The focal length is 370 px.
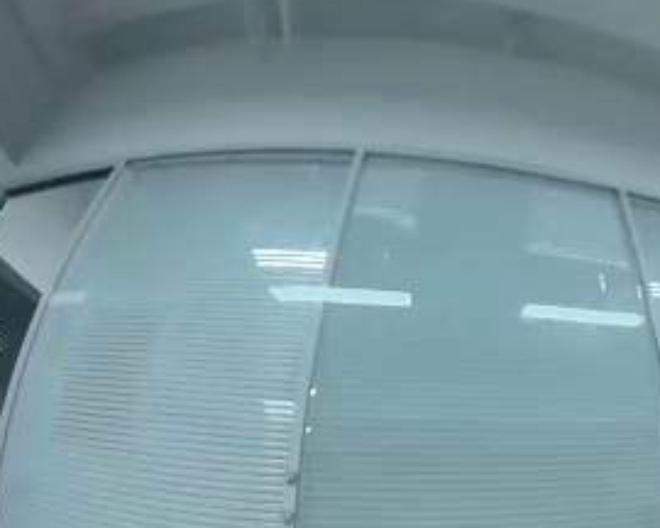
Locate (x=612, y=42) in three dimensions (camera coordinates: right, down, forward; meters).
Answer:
(1.469, -1.489, 1.766)

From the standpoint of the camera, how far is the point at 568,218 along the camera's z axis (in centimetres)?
122.4

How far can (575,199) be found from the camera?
1282mm

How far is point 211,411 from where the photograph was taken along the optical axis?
40.24 inches

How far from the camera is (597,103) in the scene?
1.714m

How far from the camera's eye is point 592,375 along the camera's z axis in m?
0.838

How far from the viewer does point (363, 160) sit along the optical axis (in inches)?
60.61

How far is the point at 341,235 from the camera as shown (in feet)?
4.293

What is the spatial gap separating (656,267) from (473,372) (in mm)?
876

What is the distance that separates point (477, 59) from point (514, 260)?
1490 millimetres

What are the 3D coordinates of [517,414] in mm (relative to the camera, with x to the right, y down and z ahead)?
(468, 386, 825)

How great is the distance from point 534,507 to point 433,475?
27.4cm

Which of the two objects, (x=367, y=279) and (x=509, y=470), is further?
(x=367, y=279)

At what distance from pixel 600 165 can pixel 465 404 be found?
1.297 metres

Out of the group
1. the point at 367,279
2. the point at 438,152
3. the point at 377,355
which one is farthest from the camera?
the point at 438,152

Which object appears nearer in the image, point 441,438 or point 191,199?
point 441,438

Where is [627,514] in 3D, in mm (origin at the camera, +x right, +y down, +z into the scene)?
(711, 630, 576)

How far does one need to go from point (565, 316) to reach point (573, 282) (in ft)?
0.489

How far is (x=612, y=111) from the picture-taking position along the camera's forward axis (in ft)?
5.481

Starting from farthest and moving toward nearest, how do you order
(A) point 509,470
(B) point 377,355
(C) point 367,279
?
(C) point 367,279, (B) point 377,355, (A) point 509,470

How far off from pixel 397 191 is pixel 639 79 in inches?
75.80

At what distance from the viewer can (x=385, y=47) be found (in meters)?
2.165

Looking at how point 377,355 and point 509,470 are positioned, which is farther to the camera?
point 377,355
